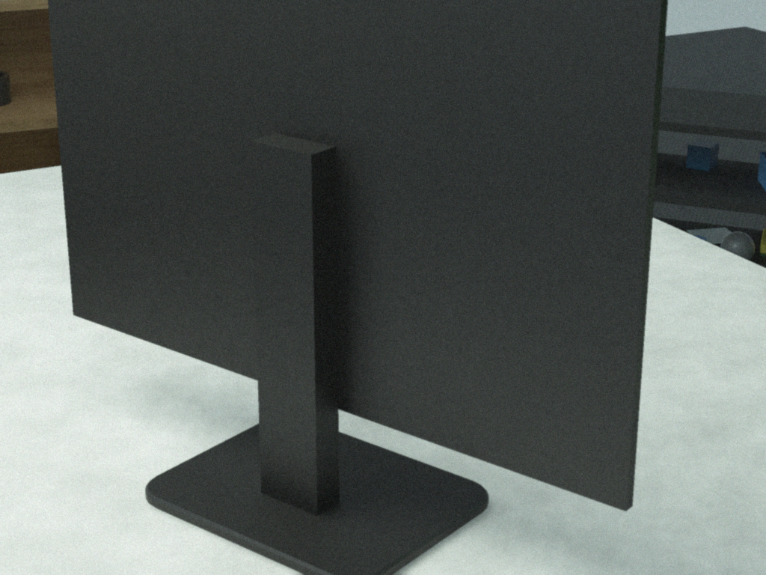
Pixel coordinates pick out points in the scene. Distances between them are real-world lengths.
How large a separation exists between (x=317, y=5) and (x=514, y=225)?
0.197m

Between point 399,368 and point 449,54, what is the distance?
225mm

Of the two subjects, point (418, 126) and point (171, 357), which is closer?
point (418, 126)

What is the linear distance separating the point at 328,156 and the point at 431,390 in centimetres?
17.2

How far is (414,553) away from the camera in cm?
102.9

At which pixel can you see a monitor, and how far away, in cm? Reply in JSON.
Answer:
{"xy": [371, 245], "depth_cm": 99.8}

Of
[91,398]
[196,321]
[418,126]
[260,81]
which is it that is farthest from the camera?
[91,398]

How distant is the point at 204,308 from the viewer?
1123 millimetres

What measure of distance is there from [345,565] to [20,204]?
3.015ft

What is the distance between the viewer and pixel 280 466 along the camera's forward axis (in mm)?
1079

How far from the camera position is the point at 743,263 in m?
1.590

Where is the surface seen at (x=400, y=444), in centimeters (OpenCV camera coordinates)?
(1.4, 12.6, 119.7)

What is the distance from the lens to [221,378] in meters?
1.315

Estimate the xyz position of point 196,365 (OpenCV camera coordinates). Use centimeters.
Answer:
(-16.9, 7.1, 134.0)

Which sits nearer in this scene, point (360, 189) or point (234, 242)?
point (360, 189)

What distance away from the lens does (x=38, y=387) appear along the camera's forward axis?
129.7 centimetres

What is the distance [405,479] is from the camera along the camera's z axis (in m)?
1.121

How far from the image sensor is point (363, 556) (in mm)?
1018
